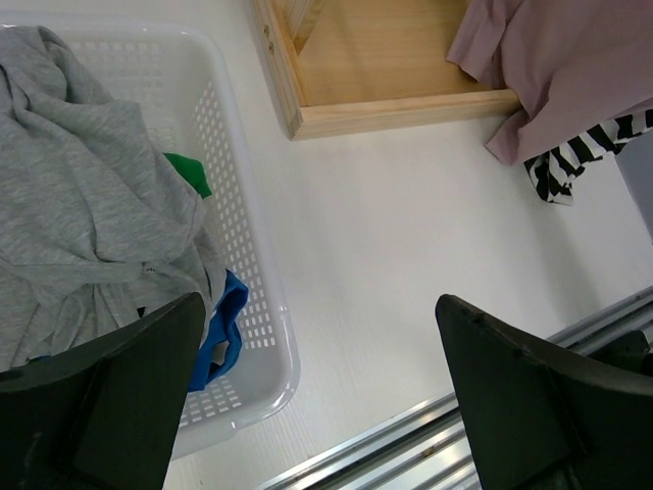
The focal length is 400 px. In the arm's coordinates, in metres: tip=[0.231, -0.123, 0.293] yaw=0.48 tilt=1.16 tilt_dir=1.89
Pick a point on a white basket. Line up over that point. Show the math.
White basket: pixel (255, 266)
Going straight down, the gripper lands at: (235, 331)
Offset right in the image ≈ 0.009 m
Offset up in the image ≈ 0.053 m
Image right, in the arm's axes = (cos(yaw), sin(yaw)) = (cos(0.48), sin(0.48)) = (0.887, 0.462)
Image up, in the arm's axes = (-sin(yaw), cos(yaw)) = (-0.462, 0.887)
Move = offset right × image right + offset up × image up = 0.009 × (0.887, 0.462) + 0.053 × (-0.462, 0.887) = (-0.017, 0.051) m
Goal = tip + move = (0.231, -0.123) + (-0.017, 0.051) = (0.214, -0.072) m
Length of the move = √((-0.017)² + 0.051²) = 0.054 m
Lined up already (within 0.02 m)? 0.054 ≥ 0.02, so no
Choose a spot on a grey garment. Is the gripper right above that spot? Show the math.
Grey garment: pixel (71, 204)
Going straight down, the gripper lands at: (235, 331)
Offset right in the image ≈ -0.116 m
Offset up in the image ≈ 0.065 m
Image right, in the arm's axes = (cos(yaw), sin(yaw)) = (cos(0.48), sin(0.48)) = (0.887, 0.462)
Image up, in the arm's axes = (-sin(yaw), cos(yaw)) = (-0.462, 0.887)
Move = offset right × image right + offset up × image up = -0.116 × (0.887, 0.462) + 0.065 × (-0.462, 0.887) = (-0.133, 0.004) m
Goal = tip + move = (0.231, -0.123) + (-0.133, 0.004) = (0.098, -0.119) m
Length of the move = √((-0.133)² + 0.004²) = 0.133 m
Lined up (within 0.02 m)? 0.133 ≥ 0.02, so no
